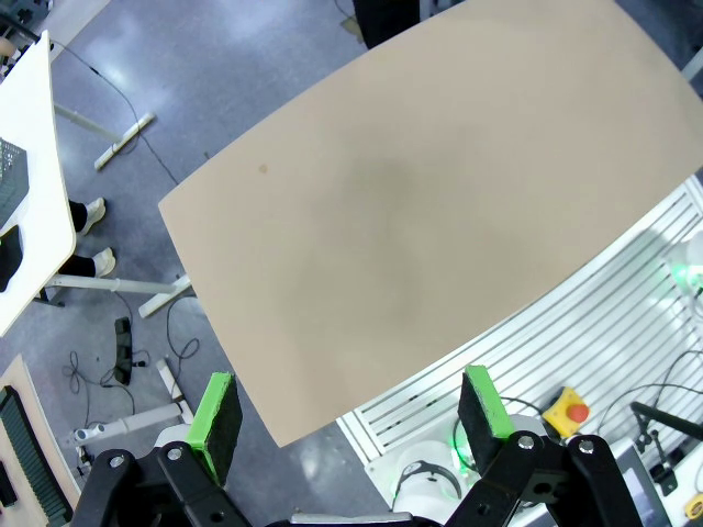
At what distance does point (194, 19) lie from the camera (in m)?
2.003

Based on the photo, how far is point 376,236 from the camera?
0.720 metres

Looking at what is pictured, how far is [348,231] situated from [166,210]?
0.429 metres

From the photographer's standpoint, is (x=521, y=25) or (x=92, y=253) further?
(x=92, y=253)

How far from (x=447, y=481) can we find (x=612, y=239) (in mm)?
529

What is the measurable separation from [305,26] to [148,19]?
129.2 centimetres

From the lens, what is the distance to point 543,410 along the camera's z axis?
2.449ft

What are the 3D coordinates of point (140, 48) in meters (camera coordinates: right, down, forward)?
(-1.392, -1.466, 2.086)

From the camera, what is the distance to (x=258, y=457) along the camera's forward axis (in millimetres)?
1654

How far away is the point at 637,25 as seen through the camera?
635 mm

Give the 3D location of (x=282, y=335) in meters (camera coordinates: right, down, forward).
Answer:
(-0.128, 0.122, 0.740)

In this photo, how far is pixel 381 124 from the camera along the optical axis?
739mm

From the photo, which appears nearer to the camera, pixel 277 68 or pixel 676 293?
pixel 676 293

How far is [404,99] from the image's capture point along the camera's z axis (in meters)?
0.735

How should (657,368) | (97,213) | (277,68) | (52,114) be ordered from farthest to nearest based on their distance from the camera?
(97,213) > (277,68) > (52,114) > (657,368)

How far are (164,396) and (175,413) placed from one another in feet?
0.638

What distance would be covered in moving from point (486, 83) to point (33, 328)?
2863mm

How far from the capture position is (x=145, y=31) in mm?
2102

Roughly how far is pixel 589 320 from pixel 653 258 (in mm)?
220

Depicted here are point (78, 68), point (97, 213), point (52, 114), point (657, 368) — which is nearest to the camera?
point (657, 368)

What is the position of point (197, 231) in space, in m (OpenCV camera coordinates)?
(-0.327, -0.084, 0.805)

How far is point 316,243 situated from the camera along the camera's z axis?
743mm
